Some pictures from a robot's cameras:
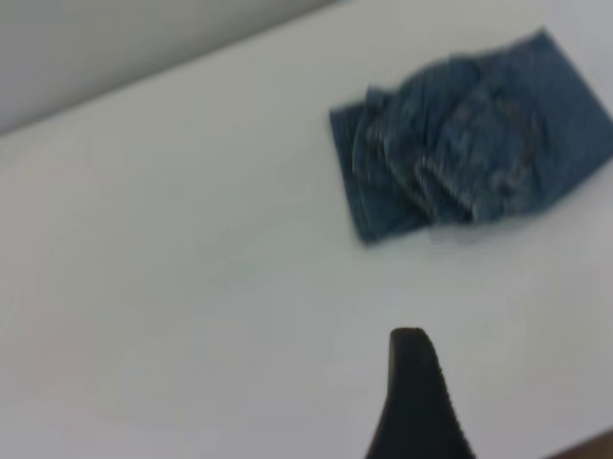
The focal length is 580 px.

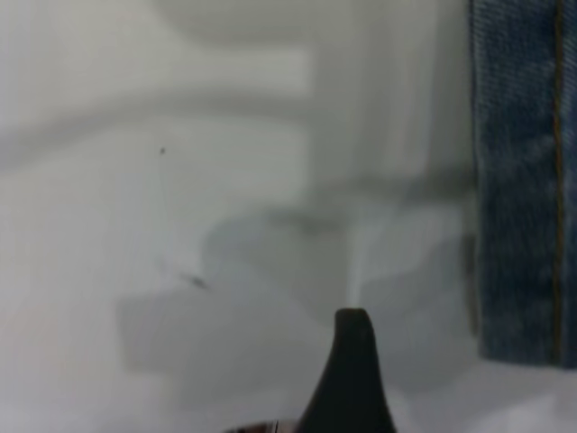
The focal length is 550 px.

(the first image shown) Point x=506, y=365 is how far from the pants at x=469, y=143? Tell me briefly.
distance from the pants at x=469, y=143 to point x=506, y=365 is roughly 20.6 cm
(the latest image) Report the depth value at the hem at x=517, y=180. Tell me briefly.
Measured from the camera, the hem at x=517, y=180 is 12.1 cm away.
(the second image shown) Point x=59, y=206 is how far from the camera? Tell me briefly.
Point x=59, y=206 has a depth from the camera of 11.2 cm.
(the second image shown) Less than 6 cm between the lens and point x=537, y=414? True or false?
false
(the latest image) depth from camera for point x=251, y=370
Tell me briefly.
Seen from the camera, point x=251, y=370 lies at a depth of 12.6 cm.
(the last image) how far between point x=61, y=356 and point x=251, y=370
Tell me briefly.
Point x=251, y=370 lies at a distance from point x=61, y=356 of about 4.2 cm.
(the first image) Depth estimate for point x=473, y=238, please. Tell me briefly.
Relative to the camera, point x=473, y=238 sits at a depth of 58.9 cm.
